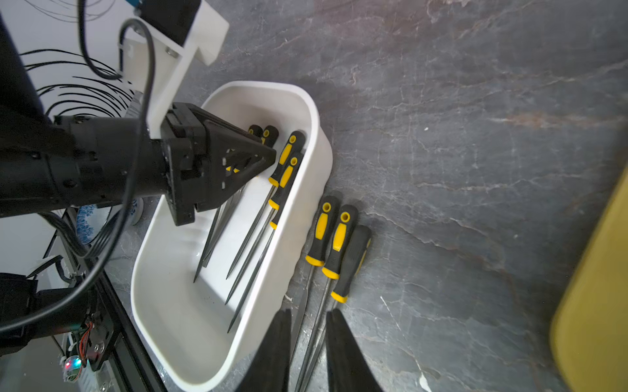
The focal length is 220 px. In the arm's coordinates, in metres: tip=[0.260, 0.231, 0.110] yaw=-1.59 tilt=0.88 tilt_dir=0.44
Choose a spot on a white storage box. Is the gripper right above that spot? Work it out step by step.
White storage box: pixel (182, 315)
Spot straight below the gripper: (367, 295)
Gap right in the picture ≈ -0.180 m
Gap up in the picture ≈ -0.022 m
Picture right, in the arm's axes = (cos(yaw), sin(yaw)) = (cos(-1.59), sin(-1.59)) = (-0.019, -1.000)
Picture up, in the arm's axes = (-sin(yaw), cos(yaw)) = (1.000, -0.019)
Move = gap right × picture right + gap up × picture up = -0.180 × (-0.019, -1.000) + (-0.022) × (1.000, -0.019) = (-0.019, 0.180) m
New position = tip + move = (0.260, 0.231) + (-0.019, 0.180) = (0.241, 0.411) m
Length of the move = √((-0.019)² + 0.180²) = 0.181 m
Lined up (within 0.02 m)? 0.181 ≥ 0.02, so no
